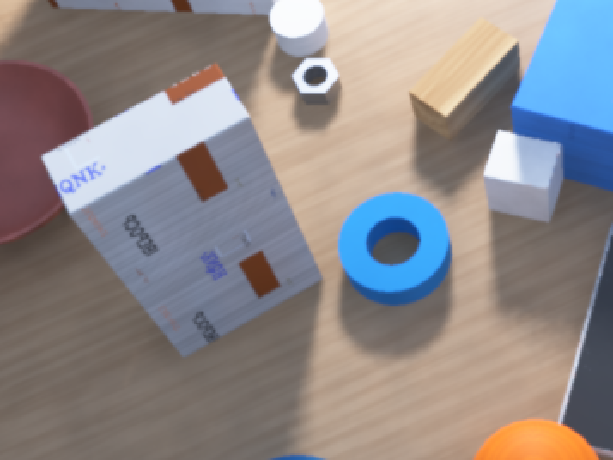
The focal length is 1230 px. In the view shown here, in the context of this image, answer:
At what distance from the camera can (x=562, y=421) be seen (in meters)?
0.65

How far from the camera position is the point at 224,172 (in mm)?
608

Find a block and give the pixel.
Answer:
(466,78)

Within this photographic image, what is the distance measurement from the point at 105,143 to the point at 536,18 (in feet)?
1.07

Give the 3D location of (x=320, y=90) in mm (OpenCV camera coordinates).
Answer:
(9, -87, 783)

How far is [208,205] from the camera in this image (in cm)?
62.3

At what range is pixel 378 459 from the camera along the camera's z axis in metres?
0.68

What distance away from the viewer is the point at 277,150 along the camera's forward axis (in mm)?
785

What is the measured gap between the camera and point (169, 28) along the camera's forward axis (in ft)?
2.78

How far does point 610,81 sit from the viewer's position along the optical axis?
0.68 meters

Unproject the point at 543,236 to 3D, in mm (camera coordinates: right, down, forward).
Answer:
(140, 3, 718)

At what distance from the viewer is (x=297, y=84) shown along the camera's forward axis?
0.79 metres

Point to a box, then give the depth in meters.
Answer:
(188, 210), 0.618 meters
